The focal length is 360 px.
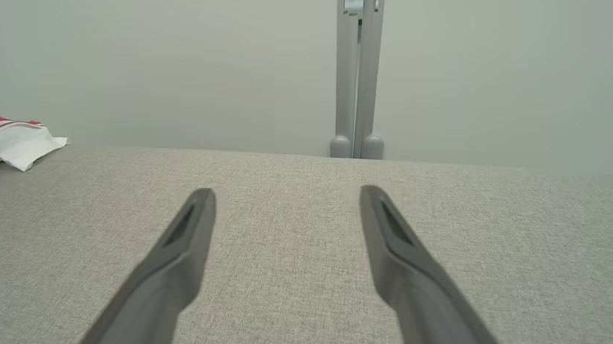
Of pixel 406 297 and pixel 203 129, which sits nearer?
pixel 406 297

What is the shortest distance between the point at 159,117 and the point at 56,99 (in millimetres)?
237

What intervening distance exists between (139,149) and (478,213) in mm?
369

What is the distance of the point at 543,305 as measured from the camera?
9.29 inches

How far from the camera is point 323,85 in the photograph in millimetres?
636

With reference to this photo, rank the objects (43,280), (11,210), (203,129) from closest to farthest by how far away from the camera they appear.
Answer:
(43,280)
(11,210)
(203,129)

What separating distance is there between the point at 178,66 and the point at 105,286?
0.505 meters

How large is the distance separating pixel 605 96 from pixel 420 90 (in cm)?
27.7

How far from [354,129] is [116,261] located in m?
0.495

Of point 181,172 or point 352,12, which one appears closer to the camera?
point 181,172

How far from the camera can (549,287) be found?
0.248m

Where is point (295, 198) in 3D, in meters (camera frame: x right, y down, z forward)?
(-0.010, 0.024, 0.325)

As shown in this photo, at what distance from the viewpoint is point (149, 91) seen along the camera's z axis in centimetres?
68.1

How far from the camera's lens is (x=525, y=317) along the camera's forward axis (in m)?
0.228

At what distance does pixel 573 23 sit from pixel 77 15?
0.815 meters

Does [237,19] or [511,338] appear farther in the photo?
[237,19]

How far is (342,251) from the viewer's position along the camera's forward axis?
0.883 ft

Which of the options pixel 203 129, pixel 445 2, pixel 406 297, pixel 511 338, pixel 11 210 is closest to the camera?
pixel 406 297

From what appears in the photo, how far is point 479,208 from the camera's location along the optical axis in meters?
0.317

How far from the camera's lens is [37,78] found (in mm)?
695

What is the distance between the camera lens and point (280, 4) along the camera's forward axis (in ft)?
1.893

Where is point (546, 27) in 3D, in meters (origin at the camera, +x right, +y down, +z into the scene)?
(0.352, -0.213, 0.554)

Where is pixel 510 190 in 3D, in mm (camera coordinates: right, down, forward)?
(183, 17, 343)
